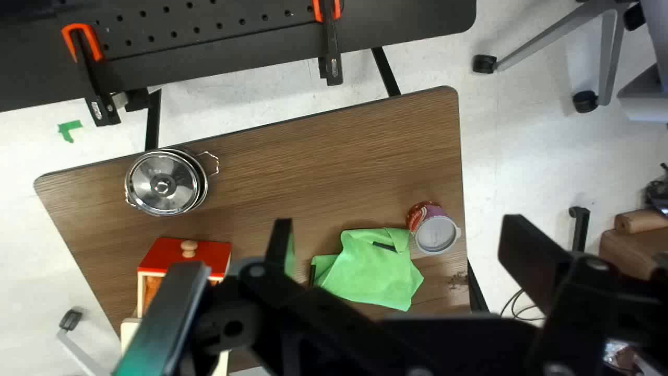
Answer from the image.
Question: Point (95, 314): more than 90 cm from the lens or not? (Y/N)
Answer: Y

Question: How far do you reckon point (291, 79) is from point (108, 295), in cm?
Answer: 77.6 cm

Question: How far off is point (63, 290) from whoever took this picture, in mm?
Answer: 1427 mm

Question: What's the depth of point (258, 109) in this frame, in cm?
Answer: 118.9 cm

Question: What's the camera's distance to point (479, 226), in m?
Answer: 1.483 m

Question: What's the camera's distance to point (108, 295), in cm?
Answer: 63.2 cm

